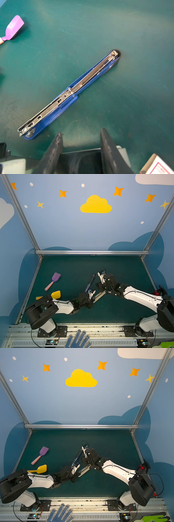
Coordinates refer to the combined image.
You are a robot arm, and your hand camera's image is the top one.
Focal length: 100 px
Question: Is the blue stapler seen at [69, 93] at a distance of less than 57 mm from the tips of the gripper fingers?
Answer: No

